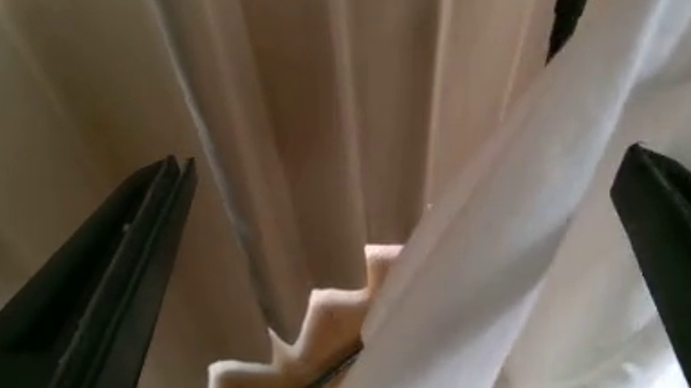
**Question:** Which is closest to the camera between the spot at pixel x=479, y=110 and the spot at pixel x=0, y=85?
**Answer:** the spot at pixel x=0, y=85

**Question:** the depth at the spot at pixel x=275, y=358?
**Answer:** approx. 1.287 m

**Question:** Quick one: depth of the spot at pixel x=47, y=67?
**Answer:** approx. 0.602 m

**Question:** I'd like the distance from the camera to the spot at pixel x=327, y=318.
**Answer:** approx. 1.342 m

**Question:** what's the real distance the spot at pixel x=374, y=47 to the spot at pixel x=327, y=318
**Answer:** approx. 0.680 m

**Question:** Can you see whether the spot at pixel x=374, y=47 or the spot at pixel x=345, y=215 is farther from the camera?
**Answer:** the spot at pixel x=345, y=215

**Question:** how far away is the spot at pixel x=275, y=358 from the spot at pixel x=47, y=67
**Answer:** approx. 0.852 m

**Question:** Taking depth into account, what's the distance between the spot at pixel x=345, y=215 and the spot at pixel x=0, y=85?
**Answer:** approx. 0.633 m

